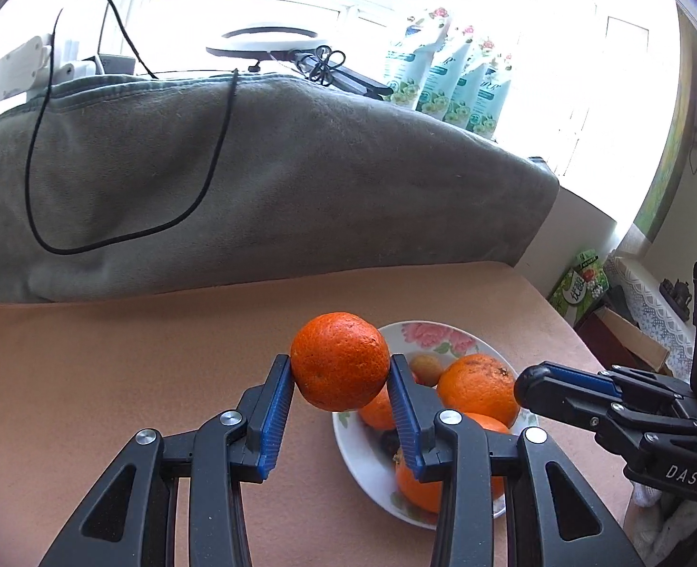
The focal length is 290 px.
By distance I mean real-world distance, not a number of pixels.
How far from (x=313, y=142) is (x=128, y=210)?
0.152m

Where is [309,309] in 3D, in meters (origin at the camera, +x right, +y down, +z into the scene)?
(-0.036, 0.024, 0.274)

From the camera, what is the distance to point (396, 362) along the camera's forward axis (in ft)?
0.368

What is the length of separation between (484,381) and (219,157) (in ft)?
0.816

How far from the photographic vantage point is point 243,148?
7.44 inches

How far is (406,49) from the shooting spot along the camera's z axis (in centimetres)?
34.6

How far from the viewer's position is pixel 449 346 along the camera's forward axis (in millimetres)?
257

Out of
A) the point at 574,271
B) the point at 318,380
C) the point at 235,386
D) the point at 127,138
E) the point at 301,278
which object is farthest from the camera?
the point at 574,271

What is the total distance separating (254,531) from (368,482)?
0.078m

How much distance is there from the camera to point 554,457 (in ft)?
0.177

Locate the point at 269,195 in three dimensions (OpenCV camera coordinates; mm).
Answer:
(-59, -66, 207)

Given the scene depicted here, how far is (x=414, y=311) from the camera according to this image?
0.309 meters

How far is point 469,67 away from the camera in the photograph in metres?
0.378

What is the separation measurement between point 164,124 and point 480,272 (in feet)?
1.395

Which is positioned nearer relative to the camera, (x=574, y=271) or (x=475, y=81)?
(x=475, y=81)

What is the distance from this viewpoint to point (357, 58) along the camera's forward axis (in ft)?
1.327

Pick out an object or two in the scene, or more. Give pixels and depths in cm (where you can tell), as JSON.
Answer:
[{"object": "grey blanket", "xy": [251, 185], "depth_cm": 20.2}, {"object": "black cable", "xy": [27, 165]}, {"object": "floral bowl", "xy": [361, 452], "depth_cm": 16.3}, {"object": "small yellowish fruit", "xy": [426, 369], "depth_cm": 22.3}]

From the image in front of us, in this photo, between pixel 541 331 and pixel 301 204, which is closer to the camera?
pixel 301 204
